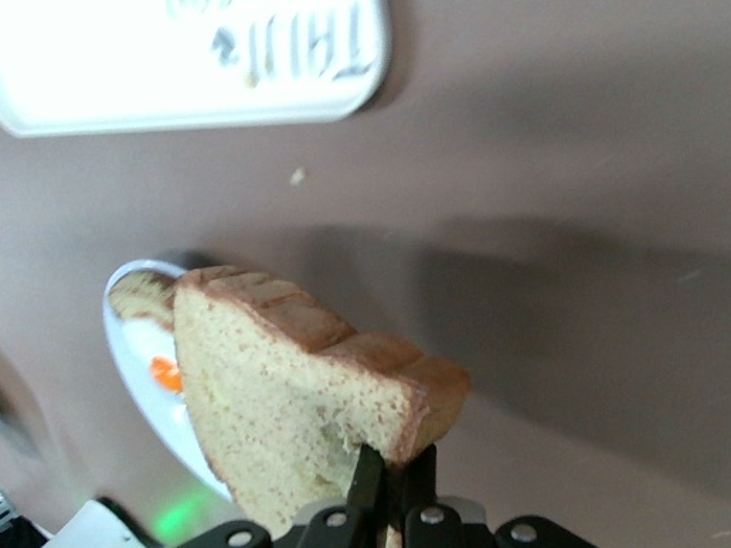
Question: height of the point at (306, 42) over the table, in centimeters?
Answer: It's 0.0 cm up.

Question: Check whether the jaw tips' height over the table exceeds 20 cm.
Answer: No.

